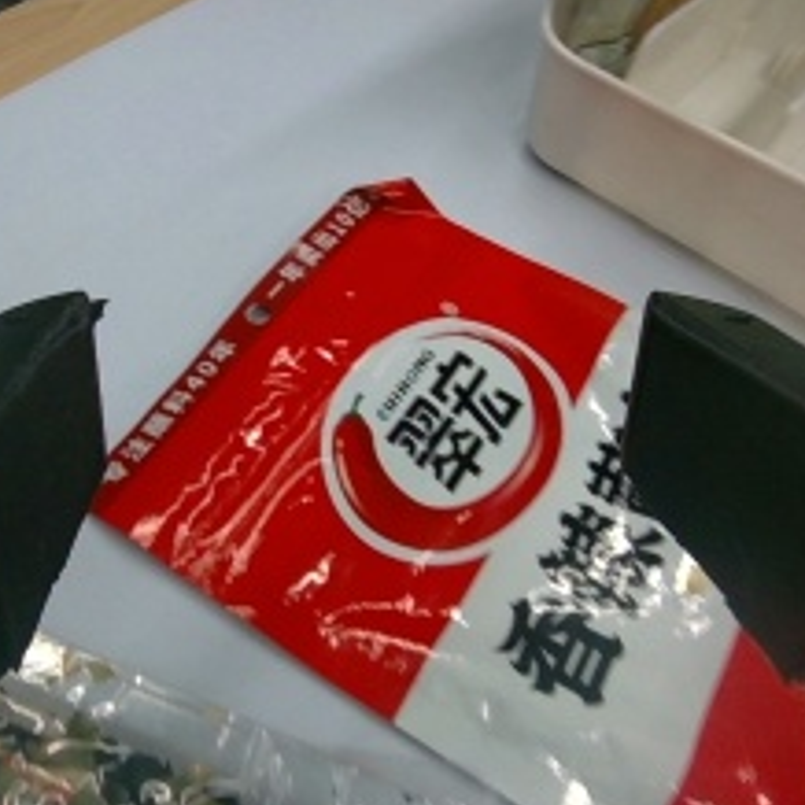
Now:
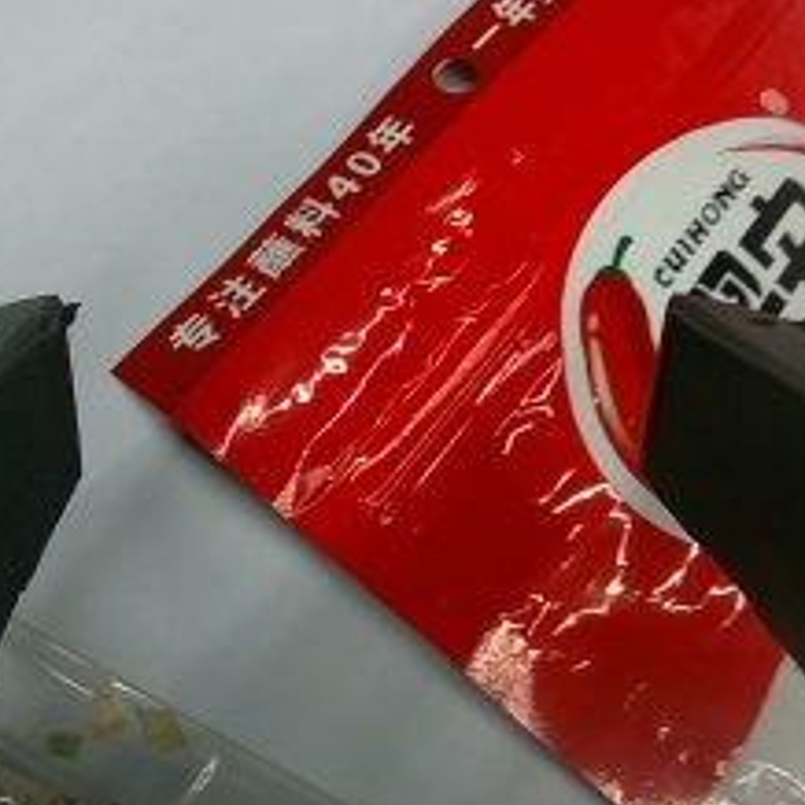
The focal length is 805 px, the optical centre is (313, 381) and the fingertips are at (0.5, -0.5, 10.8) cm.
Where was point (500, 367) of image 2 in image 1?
[290, 476]
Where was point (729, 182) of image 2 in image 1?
[422, 357]
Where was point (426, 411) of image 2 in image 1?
[248, 506]
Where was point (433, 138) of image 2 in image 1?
[247, 350]
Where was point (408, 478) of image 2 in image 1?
[240, 544]
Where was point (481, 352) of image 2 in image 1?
[278, 468]
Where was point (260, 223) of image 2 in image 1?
[150, 406]
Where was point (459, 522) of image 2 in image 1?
[269, 565]
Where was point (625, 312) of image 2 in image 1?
[360, 436]
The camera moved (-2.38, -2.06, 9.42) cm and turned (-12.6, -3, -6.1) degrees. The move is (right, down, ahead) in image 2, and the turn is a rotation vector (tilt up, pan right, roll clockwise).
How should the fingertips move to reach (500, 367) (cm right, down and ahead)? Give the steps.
Match in image 1: (290, 476)
Lens distortion: small
With the camera's turn undone = (290, 476) rotated by (12.6, 3, 6.1) degrees = (332, 298)
Shift in x = 332 − 500 = -168 px
Pixels from centre = 332 − 313 = 19 px
Depth = (focal length × move right − pixels from centre × move ahead) ÷ shift = (805 × (-2.38) − 19 × 9.42) ÷ (-168) = (-1915.9 − 178.98) ÷ (-168) = -2094.88 ÷ (-168) = 12.5 cm
Right of the camera = (x − centre x) × depth ÷ focal length = (500 − 313) × 12.5 ÷ 805 = 2.9 cm
Down from the camera = (y − centre y) × depth ÷ focal length = (367 − 381) × 12.5 ÷ 805 = -0.2 cm
From the fingertips = (right, down, depth) − fingertips = (2.9, -0.2, 12.5) − (0.5, -0.5, 10.8) = (2.4, 0.3, 1.7) cm
If I closed now, would that point be between the fingertips? no
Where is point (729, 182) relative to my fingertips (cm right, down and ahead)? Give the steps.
Match in image 1: (422, 357)
Lens distortion: small
With the camera's turn undone = (422, 357) rotated by (12.6, 3, 6.1) degrees = (481, 190)
Shift in x = 481 − 729 = -248 px
Pixels from centre = 481 − 313 = 168 px
Depth = (focal length × move right − pixels from centre × move ahead) ÷ shift = (805 × (-2.38) − 168 × 9.42) ÷ (-248) = (-1915.9 − 1582.56) ÷ (-248) = -3498.46 ÷ (-248) = 14.1 cm
Right of the camera = (x − centre x) × depth ÷ focal length = (729 − 313) × 14.1 ÷ 805 = 7.3 cm
Down from the camera = (y − centre y) × depth ÷ focal length = (182 − 381) × 14.1 ÷ 805 = -3.5 cm
From the fingertips = (right, down, depth) − fingertips = (7.3, -3.5, 14.1) − (0.5, -0.5, 10.8) = (6.8, -3.0, 3.3) cm
If I closed now, would that point be between the fingertips? no
